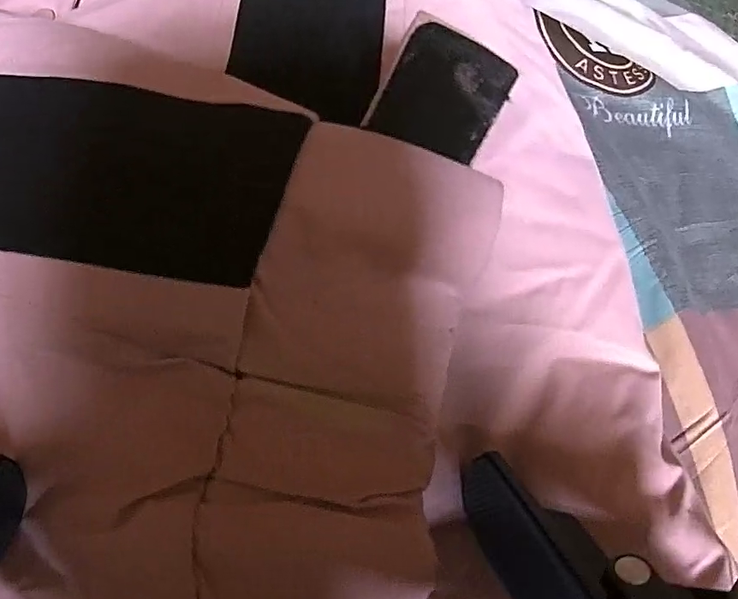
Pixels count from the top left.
the folded sleeve at column 341, row 370 z distance from camera:
10.2 cm.
depth of the spot at pixel column 589, row 8:
30.4 cm.
depth of the spot at pixel column 86, row 150:
9.7 cm.
depth to the spot at pixel column 609, row 149:
22.6 cm.
dist the spot at pixel column 189, row 461 to the spot at pixel column 609, row 149:
22.5 cm.
the spot at pixel column 194, row 159 camera range:
10.1 cm.
